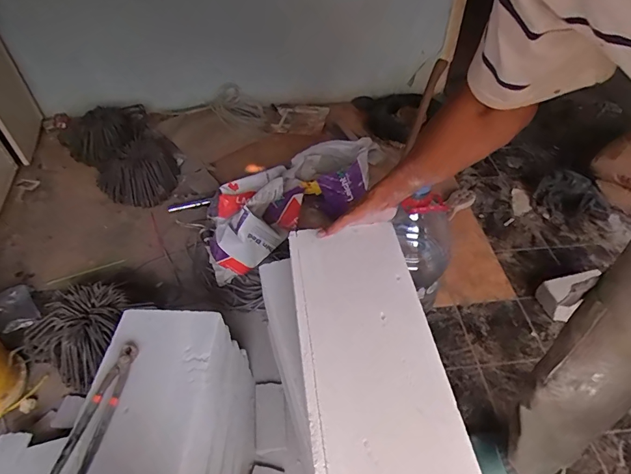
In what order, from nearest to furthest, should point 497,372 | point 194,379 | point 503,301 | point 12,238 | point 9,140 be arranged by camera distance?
point 194,379 < point 497,372 < point 503,301 < point 12,238 < point 9,140

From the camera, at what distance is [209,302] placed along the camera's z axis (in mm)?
1258

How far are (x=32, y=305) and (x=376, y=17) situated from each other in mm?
1746

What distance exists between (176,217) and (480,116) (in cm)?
127.9

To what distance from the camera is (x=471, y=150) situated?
518 millimetres

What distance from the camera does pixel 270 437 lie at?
3.265 feet

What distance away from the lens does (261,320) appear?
121.7cm

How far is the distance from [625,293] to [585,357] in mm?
112

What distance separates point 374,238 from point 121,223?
3.778 ft

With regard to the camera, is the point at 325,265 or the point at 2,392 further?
the point at 2,392

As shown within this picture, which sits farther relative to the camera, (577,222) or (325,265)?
(577,222)

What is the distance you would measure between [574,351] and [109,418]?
72.2 centimetres

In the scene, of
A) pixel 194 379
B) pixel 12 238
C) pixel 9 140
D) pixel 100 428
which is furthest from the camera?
pixel 9 140

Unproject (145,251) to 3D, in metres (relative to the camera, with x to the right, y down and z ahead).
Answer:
(-0.602, 0.052, 1.434)

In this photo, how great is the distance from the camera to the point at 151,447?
25.76 inches

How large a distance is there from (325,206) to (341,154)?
272mm

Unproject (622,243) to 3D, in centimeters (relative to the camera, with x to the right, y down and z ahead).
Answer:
(109.7, 2.2, 144.6)

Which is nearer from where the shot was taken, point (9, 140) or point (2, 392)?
point (2, 392)

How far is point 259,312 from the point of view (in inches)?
48.55

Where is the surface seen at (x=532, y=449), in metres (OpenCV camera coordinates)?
(0.408, 0.400, 0.762)

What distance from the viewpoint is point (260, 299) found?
126.4cm

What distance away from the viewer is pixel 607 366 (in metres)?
0.546

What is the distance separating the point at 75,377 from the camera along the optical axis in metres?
1.065
